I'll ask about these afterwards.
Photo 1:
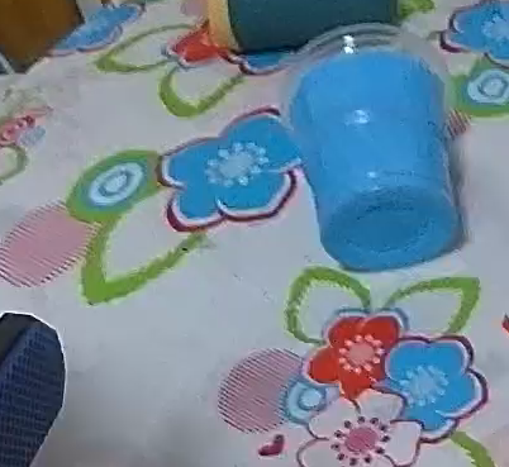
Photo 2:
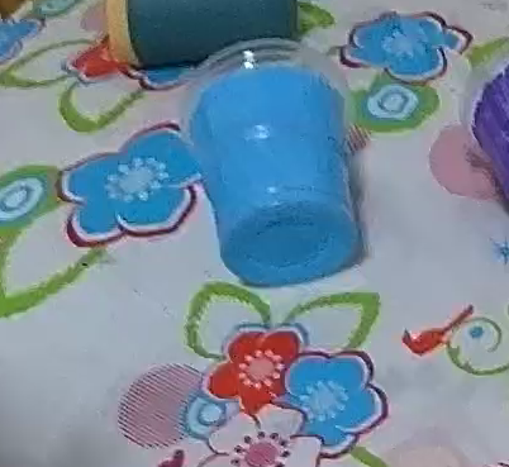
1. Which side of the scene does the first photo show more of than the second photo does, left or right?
left
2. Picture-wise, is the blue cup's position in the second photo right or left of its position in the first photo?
left
